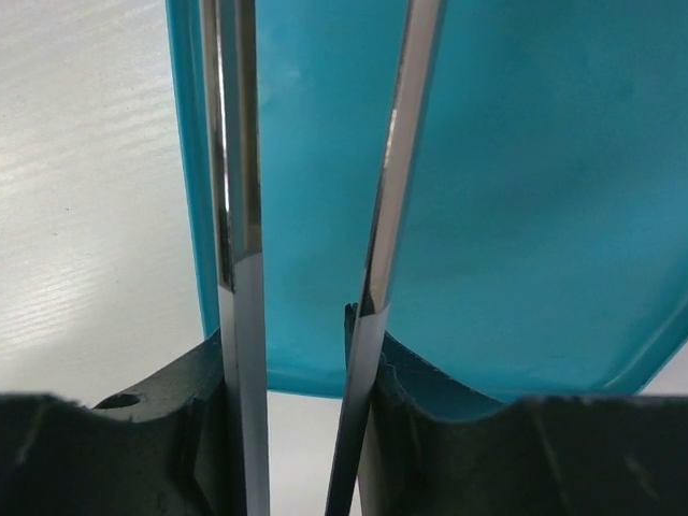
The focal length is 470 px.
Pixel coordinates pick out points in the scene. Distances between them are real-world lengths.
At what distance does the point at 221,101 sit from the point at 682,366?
0.755 feet

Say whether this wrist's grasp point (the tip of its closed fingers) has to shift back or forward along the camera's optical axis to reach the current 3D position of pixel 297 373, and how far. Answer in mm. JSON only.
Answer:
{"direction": "forward", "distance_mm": 65}

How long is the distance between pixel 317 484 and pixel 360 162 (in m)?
0.215

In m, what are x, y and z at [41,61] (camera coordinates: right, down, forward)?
(-0.091, -0.059, 0.132)

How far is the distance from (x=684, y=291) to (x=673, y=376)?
0.056 m

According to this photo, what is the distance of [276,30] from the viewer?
0.126 meters

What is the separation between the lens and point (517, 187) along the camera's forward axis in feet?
0.515

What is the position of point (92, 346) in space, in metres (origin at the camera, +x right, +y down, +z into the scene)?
(-0.118, 0.042, 0.208)

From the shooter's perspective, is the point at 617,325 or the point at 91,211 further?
the point at 617,325

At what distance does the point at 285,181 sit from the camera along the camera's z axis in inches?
6.09

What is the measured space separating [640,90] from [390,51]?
0.072 meters

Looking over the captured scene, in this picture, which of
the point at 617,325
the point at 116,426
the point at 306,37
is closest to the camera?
the point at 116,426

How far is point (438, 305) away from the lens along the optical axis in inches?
7.46

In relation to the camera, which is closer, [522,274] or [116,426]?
[116,426]

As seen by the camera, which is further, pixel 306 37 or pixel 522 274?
pixel 522 274

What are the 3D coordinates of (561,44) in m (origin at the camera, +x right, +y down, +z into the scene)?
(0.059, -0.058, 0.130)

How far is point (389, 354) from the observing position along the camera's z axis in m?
0.100

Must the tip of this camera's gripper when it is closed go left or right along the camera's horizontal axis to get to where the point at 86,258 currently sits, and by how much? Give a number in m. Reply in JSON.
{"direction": "left", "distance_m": 0.088}

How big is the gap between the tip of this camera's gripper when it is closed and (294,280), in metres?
0.034

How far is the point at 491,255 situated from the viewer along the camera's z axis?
0.570ft

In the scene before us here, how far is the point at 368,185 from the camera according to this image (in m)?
0.156

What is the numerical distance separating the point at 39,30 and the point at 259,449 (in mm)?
131

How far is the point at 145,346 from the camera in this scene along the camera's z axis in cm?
20.7

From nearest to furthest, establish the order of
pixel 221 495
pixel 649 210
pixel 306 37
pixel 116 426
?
pixel 116 426 < pixel 221 495 < pixel 306 37 < pixel 649 210

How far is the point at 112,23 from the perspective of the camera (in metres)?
0.126

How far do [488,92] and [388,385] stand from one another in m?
0.095

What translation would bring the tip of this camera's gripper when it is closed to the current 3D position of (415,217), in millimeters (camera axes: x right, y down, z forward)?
(39, -31, 15)
